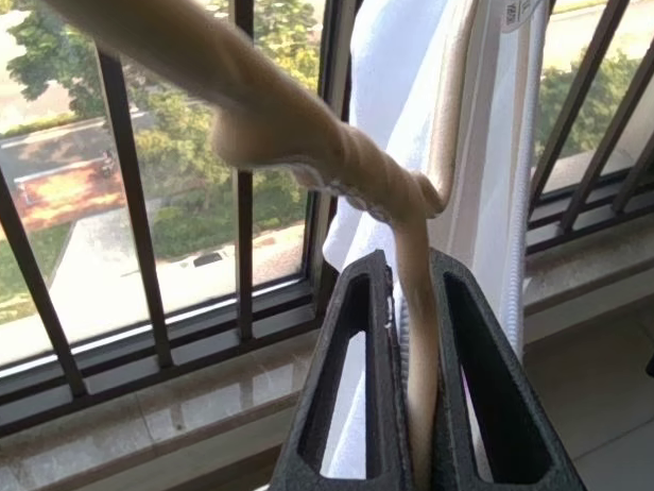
Okay, the surface at (653, 436) versus the surface at (253, 378): which one's closer to the camera?
A) the surface at (653, 436) B) the surface at (253, 378)
B
Need depth of the surface at (35, 87) from the camera.
A) 15 cm B) 58 cm C) 30 cm D) 8 cm
B
I need to know if the surface at (0, 125) is closer than 100 cm to the camera.
A) Yes B) No
A
What's the camera's distance to the surface at (276, 237)?
A) 188 cm B) 88 cm
B
Range to the surface at (257, 343)?
A) 48 cm B) 89 cm C) 297 cm D) 162 cm
B
How far is the surface at (64, 205) from me, looking through this camera?
A) 106 cm B) 44 cm C) 68 cm
C
